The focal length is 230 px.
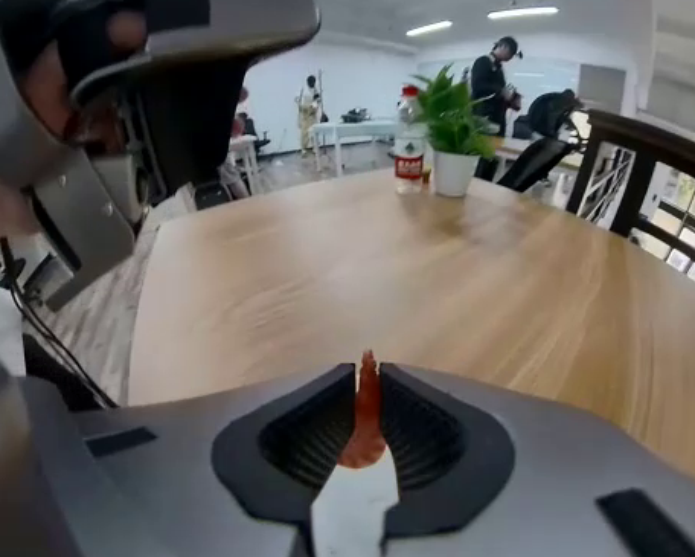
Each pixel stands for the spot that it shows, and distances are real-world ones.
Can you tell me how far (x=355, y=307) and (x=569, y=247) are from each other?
1.276ft

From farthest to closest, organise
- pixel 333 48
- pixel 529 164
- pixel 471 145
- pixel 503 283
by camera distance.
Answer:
1. pixel 333 48
2. pixel 529 164
3. pixel 471 145
4. pixel 503 283

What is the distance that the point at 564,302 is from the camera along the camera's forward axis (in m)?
0.213

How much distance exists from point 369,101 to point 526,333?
20.467 feet

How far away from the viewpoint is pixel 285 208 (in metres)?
0.461

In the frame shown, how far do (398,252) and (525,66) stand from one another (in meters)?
5.998

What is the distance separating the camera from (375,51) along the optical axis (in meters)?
3.961

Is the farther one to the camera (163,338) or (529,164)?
(529,164)

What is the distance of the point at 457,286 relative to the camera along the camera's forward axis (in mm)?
255

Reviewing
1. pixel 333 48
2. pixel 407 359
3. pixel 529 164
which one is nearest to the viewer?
pixel 407 359

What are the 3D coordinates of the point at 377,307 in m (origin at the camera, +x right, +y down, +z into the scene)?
(0.031, 0.031, 0.239)

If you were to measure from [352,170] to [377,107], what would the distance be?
272.5cm

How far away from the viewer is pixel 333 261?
0.306m

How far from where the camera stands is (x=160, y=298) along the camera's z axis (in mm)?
259

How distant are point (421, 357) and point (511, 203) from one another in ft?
1.564

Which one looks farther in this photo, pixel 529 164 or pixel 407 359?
pixel 529 164

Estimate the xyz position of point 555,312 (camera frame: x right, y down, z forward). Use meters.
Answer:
(0.236, 0.045, 0.206)

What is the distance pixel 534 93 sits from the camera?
293.3 centimetres

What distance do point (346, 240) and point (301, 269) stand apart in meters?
0.090

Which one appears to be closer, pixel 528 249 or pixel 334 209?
pixel 528 249

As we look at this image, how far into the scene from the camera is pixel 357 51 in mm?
3900

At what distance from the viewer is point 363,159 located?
4.147m

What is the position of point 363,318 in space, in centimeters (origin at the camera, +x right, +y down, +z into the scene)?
(1.6, 4.0, 23.0)
